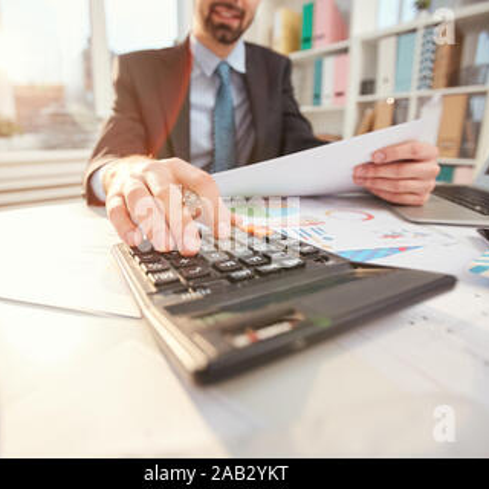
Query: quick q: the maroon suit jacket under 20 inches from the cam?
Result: no
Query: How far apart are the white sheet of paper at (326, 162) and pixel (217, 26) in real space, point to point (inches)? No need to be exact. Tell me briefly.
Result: Estimated: 24 inches.
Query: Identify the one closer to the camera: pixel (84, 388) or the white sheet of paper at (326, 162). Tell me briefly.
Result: It looks like pixel (84, 388) is nearer.
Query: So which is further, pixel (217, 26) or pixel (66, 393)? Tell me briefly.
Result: Pixel (217, 26), it's more distant.
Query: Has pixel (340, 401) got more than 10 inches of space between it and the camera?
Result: no
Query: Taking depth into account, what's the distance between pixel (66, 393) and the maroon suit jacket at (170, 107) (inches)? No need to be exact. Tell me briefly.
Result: It's about 31 inches.
